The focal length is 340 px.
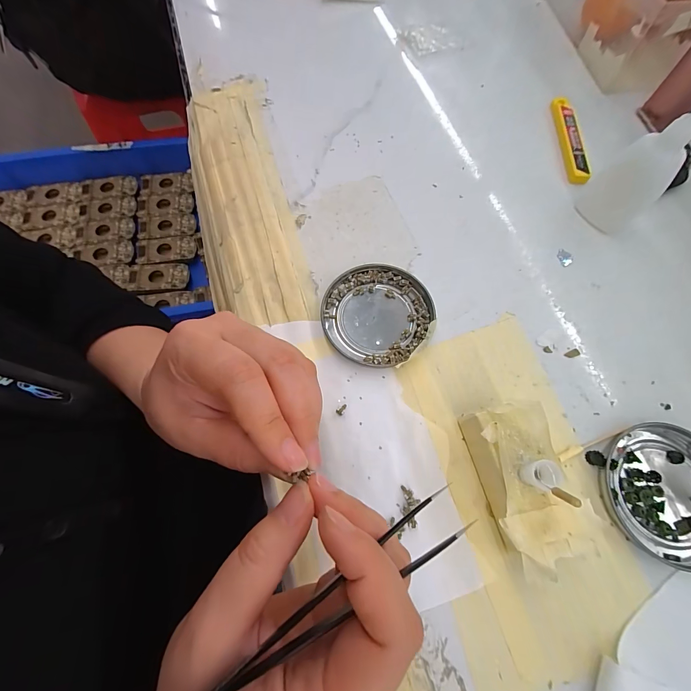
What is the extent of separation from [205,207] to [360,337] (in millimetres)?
177

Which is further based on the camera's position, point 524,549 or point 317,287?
point 317,287

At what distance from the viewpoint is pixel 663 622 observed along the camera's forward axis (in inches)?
7.25

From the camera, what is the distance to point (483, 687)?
0.574 ft

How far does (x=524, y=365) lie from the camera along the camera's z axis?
240mm

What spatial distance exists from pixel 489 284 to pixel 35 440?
29.6 centimetres

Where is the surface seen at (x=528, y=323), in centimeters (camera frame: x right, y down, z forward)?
(13.5, -1.6, 25.1)

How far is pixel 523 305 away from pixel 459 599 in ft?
0.647

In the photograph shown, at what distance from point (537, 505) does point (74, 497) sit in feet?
0.786

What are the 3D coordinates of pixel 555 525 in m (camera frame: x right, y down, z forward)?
(0.106, 0.091, 0.173)

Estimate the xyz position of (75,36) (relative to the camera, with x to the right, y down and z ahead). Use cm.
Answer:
(-50.4, -57.6, 63.5)

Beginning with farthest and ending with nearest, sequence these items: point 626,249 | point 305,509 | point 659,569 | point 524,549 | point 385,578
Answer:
point 626,249, point 659,569, point 524,549, point 305,509, point 385,578

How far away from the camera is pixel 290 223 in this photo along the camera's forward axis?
0.283 metres

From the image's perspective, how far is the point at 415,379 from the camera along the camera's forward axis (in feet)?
0.771

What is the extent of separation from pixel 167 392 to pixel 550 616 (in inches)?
9.25

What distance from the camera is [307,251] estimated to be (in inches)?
10.68

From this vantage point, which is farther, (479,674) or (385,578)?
(479,674)

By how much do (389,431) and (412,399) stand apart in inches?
1.06

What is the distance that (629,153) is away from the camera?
24.2 centimetres

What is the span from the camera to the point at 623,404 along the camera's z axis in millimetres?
230

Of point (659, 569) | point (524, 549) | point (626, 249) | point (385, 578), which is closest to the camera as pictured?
point (385, 578)

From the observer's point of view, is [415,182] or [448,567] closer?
[448,567]

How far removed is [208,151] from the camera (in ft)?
1.012
